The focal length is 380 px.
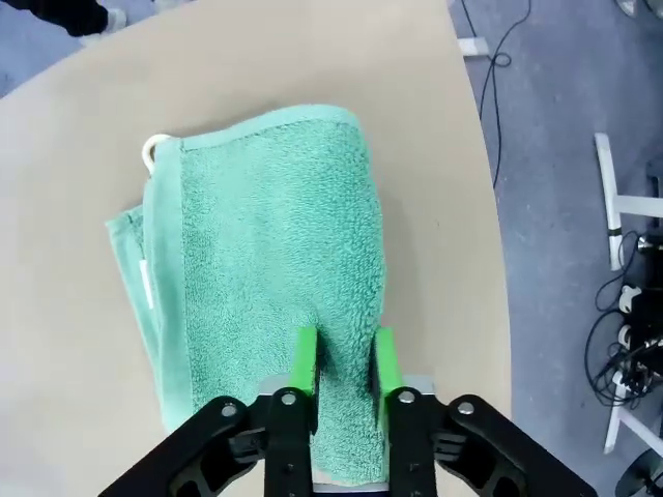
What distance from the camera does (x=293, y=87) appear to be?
0.706 feet

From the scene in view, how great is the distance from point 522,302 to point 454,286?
108.8 centimetres

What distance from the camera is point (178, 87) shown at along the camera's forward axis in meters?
0.214

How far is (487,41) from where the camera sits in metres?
1.017

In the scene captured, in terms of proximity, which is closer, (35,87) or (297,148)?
(297,148)

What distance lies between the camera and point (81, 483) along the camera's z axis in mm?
259

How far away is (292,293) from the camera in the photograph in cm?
15.0

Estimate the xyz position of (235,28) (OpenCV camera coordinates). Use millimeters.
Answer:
(-64, -149, 209)

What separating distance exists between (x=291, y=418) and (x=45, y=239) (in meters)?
0.252

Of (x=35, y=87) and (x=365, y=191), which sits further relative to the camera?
(x=35, y=87)

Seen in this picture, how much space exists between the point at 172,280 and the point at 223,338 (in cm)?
4.1

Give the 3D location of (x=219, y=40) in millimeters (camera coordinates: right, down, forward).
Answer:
(-75, -141, 210)

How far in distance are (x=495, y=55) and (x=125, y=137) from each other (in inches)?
47.09

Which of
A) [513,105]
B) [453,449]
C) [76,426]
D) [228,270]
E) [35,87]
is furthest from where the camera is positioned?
[513,105]

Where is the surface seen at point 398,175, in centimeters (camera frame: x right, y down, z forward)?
(4.0, -4.9, 22.3)

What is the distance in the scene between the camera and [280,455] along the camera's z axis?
0.082m

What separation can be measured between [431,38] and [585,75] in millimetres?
1286

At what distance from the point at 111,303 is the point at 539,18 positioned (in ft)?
4.807

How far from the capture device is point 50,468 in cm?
25.8

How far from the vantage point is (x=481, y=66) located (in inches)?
40.64

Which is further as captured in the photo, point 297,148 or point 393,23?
point 393,23

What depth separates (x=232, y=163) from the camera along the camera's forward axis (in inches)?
6.62

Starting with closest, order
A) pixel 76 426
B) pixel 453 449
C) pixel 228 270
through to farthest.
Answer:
pixel 453 449
pixel 228 270
pixel 76 426
